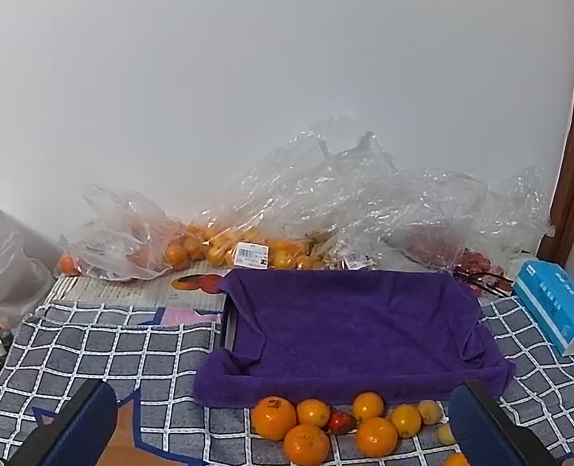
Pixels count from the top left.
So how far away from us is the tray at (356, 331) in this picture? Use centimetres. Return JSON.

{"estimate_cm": 49.1}

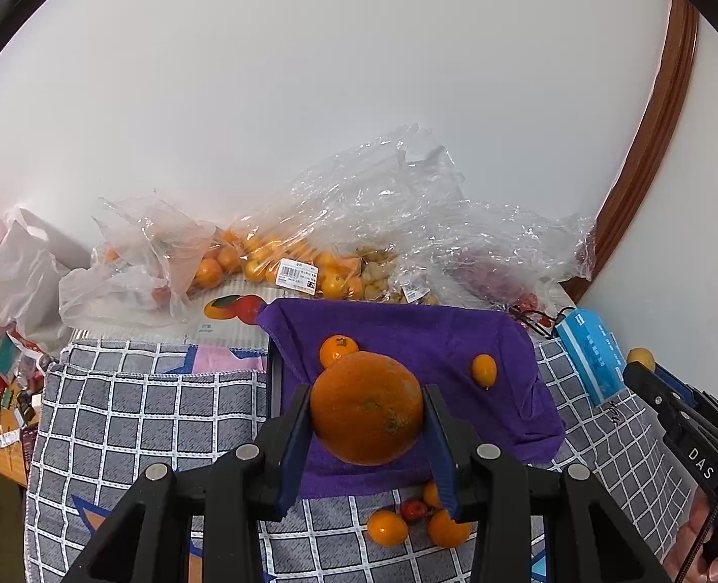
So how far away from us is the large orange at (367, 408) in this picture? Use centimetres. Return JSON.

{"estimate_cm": 9.3}

